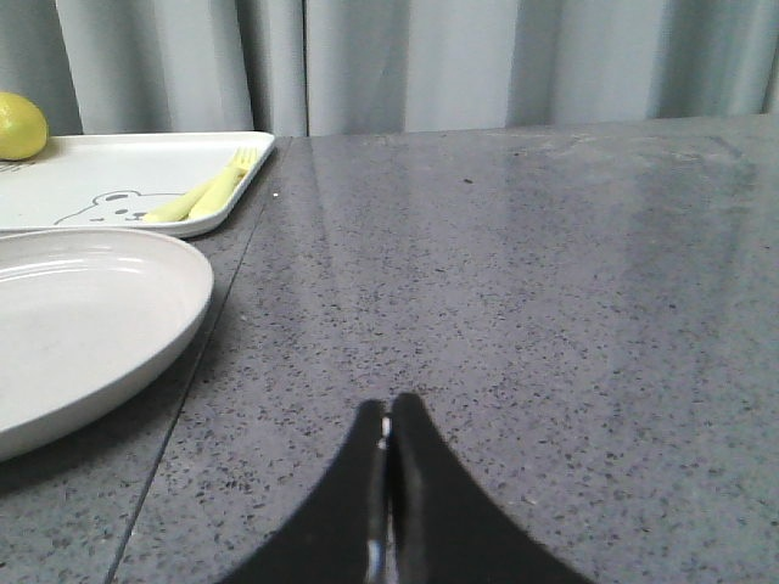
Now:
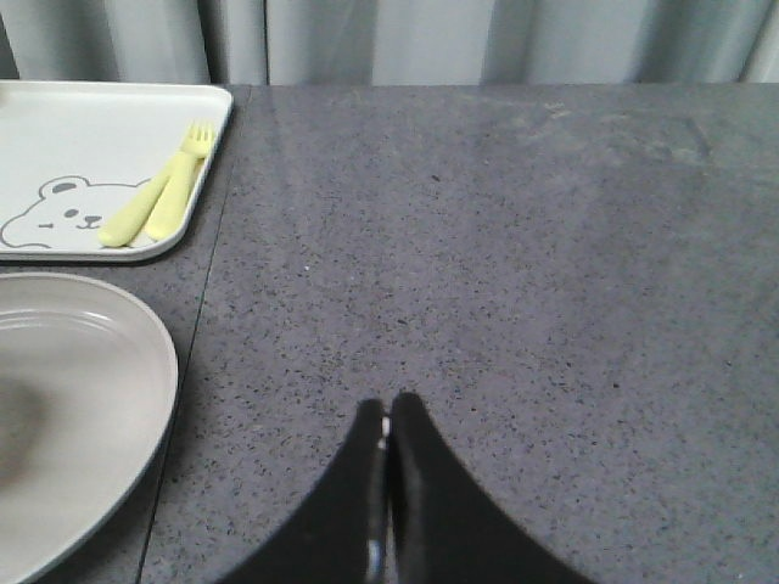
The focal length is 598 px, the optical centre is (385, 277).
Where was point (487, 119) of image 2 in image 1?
[515, 146]
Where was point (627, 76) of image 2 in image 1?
[648, 113]
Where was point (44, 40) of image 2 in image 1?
[108, 104]
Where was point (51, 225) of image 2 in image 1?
[102, 219]
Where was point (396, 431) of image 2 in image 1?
on the gripper
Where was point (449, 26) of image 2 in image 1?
[473, 74]
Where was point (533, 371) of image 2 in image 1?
[580, 299]
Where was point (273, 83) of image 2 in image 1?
[312, 134]
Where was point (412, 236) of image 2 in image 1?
[446, 216]
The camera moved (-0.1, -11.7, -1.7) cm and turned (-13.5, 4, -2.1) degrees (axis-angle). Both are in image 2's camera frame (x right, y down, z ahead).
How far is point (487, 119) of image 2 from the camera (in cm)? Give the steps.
In image 1: (515, 146)
Lens distortion: small
With the camera's turn undone = (515, 146) rotated by (13.5, -4, 2.1) degrees = (488, -5)
Shift in y = -5 − 119 = -124 px
Pixels from centre = -5 − 277 = -282 px
Depth = (focal length × move down − pixels from centre × move ahead) ÷ shift = (598 × (-11.7) − (-282) × (-1.7)) ÷ (-124) = (-6996.6 − 479.4) ÷ (-124) = -7476 ÷ (-124) = 60.3 cm
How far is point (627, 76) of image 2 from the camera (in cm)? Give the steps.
In image 1: (648, 113)
Lens distortion: small
With the camera's turn undone = (648, 113) rotated by (13.5, -4, 2.1) degrees = (631, -34)
Shift in y = -34 − 76 = -110 px
Pixels from centre = -34 − 277 = -311 px
Depth = (focal length × move down − pixels from centre × move ahead) ÷ shift = (598 × (-11.7) − (-311) × (-1.7)) ÷ (-110) = (-6996.6 − 528.7) ÷ (-110) = -7525.3 ÷ (-110) = 68.4 cm
